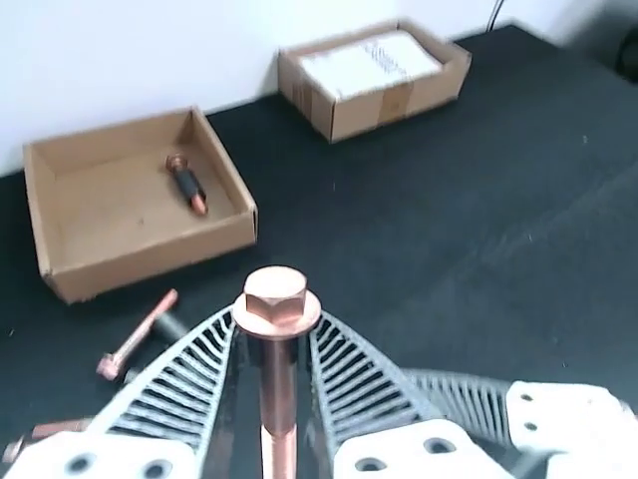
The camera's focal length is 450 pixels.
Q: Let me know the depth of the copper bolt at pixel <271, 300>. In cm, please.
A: 10.8
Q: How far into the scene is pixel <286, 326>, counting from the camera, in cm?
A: 11.1
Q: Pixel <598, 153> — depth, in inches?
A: 20.2
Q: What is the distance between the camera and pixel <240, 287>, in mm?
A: 360
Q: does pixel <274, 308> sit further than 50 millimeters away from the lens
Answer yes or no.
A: yes
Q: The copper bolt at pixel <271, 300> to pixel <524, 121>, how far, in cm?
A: 52.5
